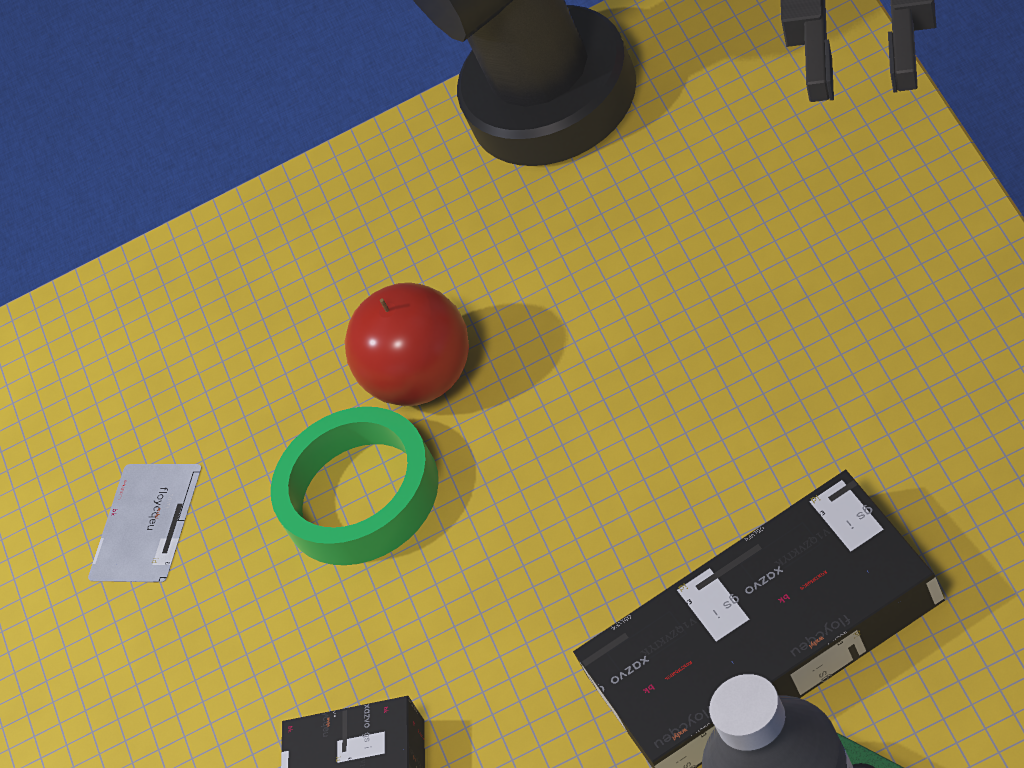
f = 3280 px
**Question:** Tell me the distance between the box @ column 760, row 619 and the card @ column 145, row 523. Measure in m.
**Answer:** 0.43 m.

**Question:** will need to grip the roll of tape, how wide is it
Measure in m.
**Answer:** 0.10 m.

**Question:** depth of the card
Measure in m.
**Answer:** 2.02 m.

